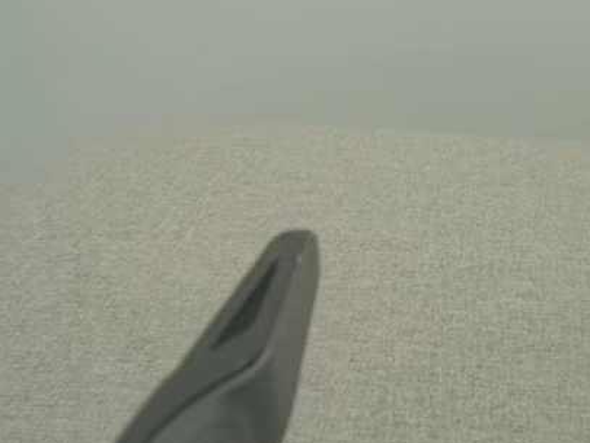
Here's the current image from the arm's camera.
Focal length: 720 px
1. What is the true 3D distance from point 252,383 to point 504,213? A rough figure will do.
282mm
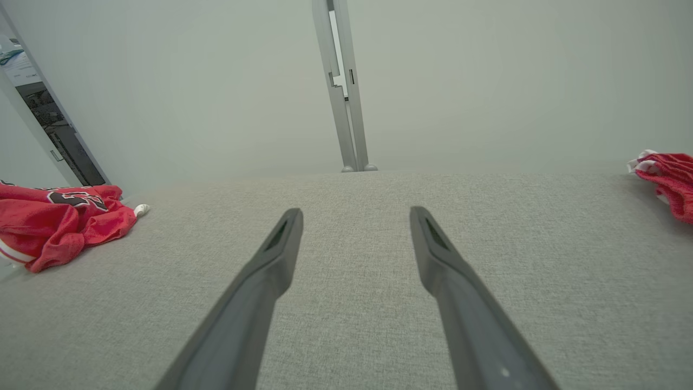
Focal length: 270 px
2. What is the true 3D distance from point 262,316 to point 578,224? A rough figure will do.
319mm
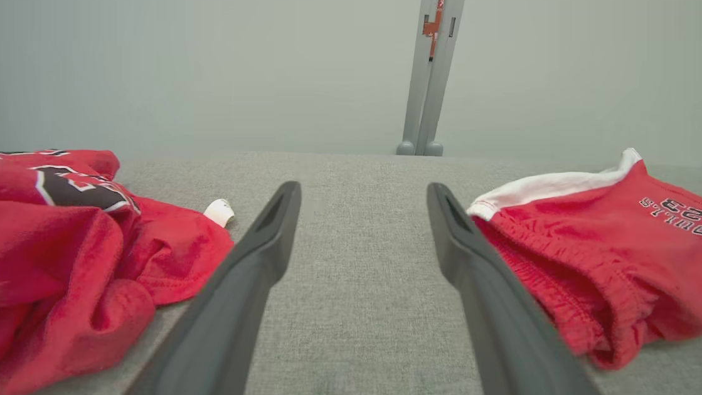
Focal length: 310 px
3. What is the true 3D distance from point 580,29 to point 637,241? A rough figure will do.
592mm
